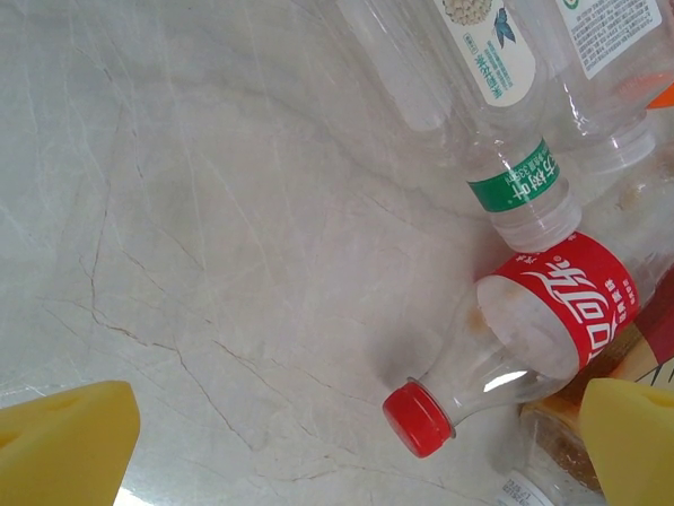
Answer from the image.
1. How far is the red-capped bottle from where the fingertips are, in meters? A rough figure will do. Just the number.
0.13
